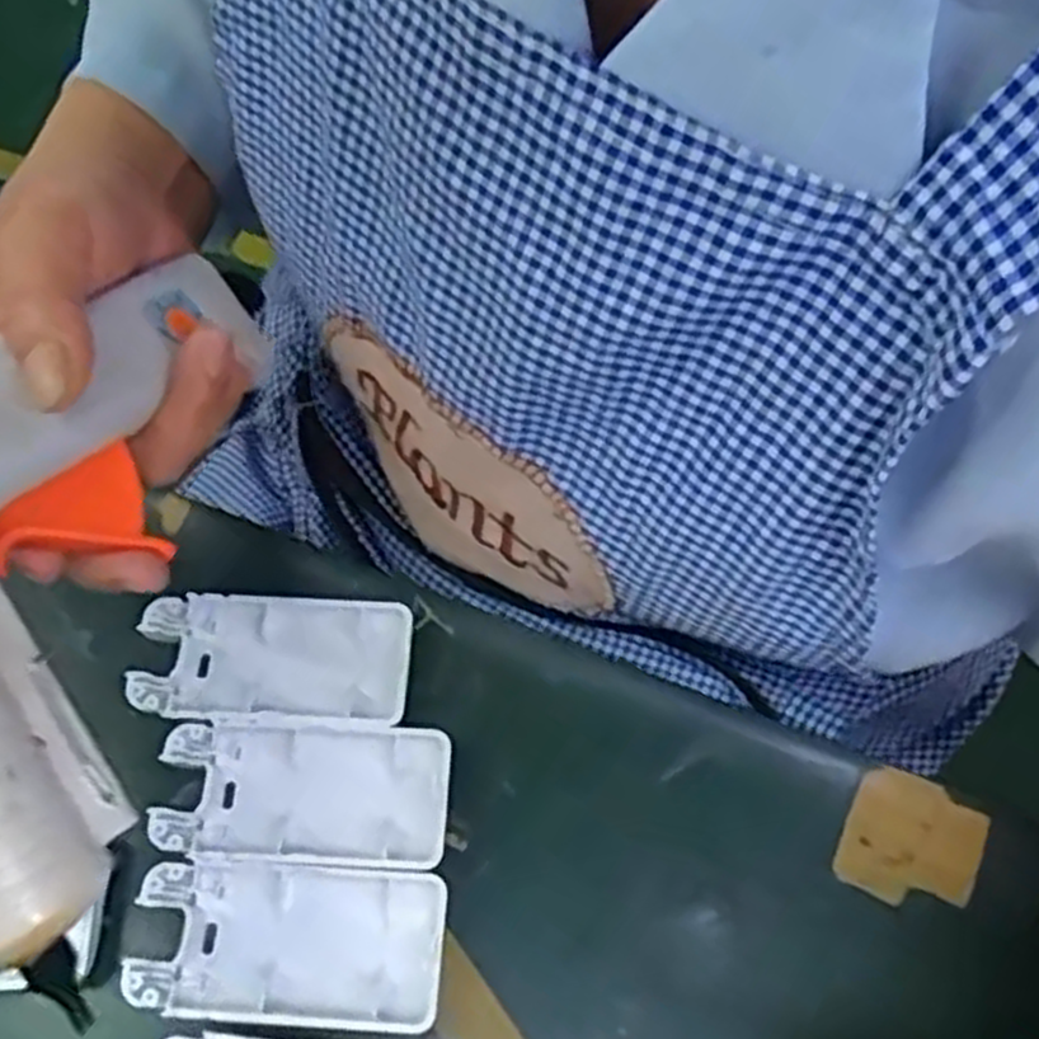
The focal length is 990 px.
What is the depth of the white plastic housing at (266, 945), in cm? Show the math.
Edge pixels: (123, 961), (439, 988)
Real span ≈ 9.9 cm
Apparent span = √((439 - 123)² + (988 - 961)²) = 317 px
Distance from the camera = focal length × real span / apparent span = 990 × 9.9 / 317 = 30.9 cm
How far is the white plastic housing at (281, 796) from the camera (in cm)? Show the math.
Edge pixels: (148, 811), (446, 834)
Real span ≈ 9.9 cm
Apparent span = √((446 - 148)² + (834 - 811)²) = 299 px
Distance from the camera = focal length × real span / apparent span = 990 × 9.9 / 299 = 32.8 cm
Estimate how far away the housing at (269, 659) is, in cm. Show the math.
Edge pixels: (125, 676), (407, 683)
Real span ≈ 10.0 cm
Apparent span = √((407 - 125)² + (683 - 676)²) = 282 px
Distance from the camera = focal length × real span / apparent span = 990 × 10.0 / 282 = 35.1 cm
